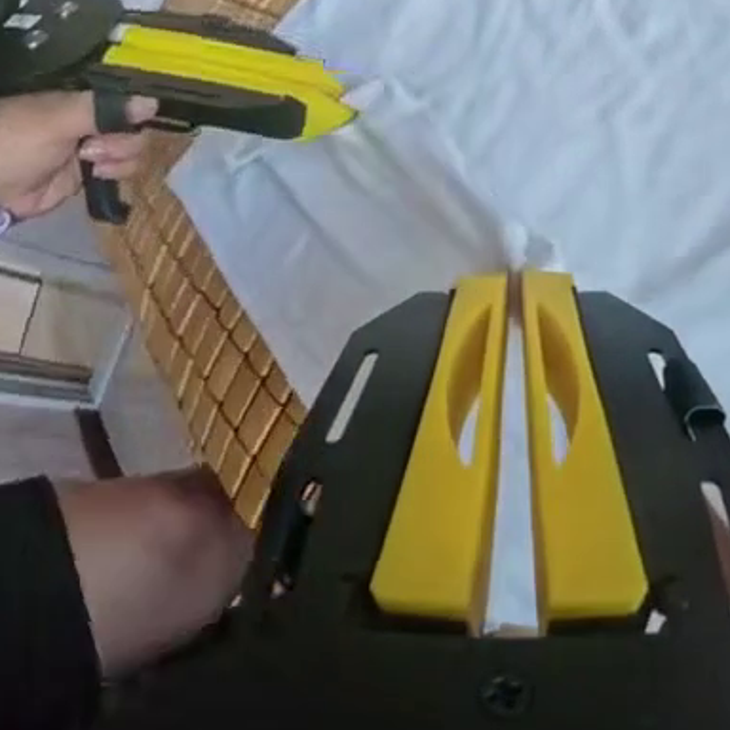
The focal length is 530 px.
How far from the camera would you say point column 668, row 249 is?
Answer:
19.1 cm
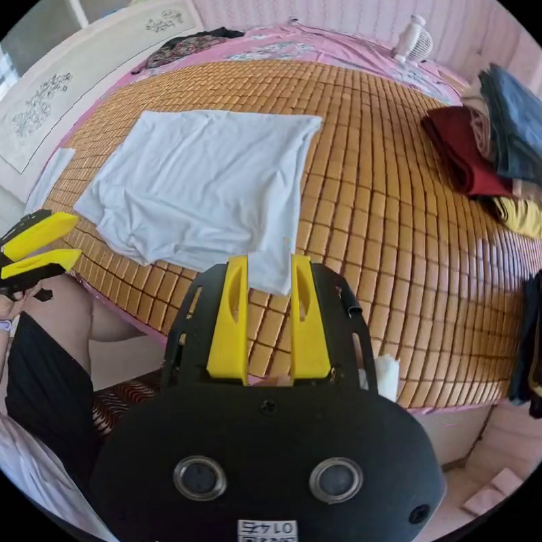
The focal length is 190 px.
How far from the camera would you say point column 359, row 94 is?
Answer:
33.3 cm
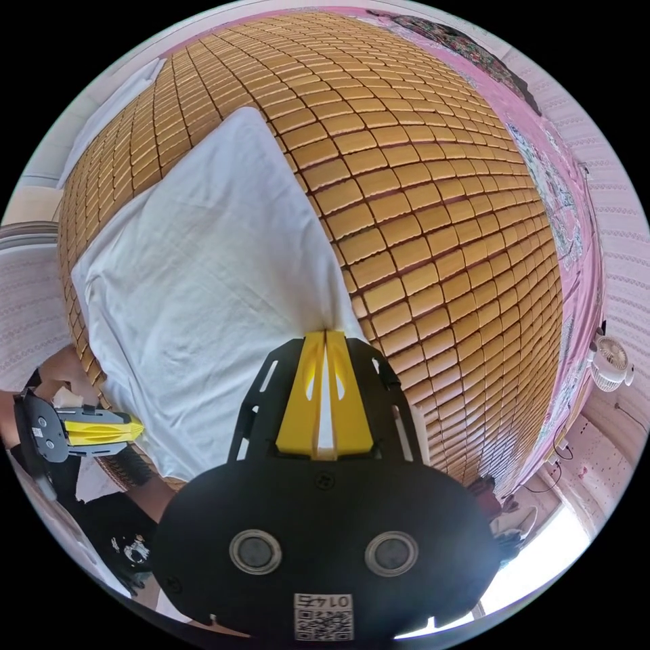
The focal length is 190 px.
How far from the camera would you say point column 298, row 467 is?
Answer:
4.7 cm
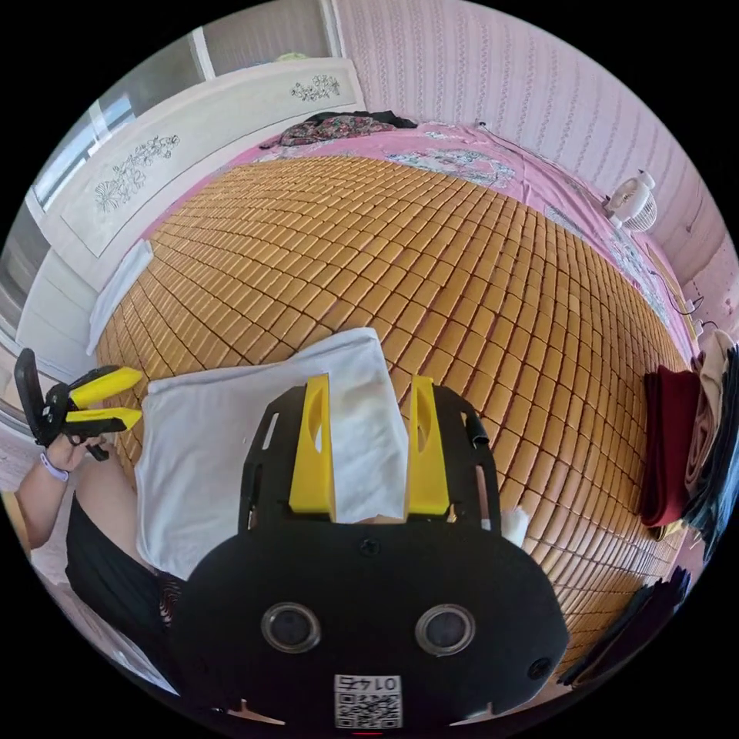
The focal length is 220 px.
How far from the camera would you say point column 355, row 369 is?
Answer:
21.5 cm
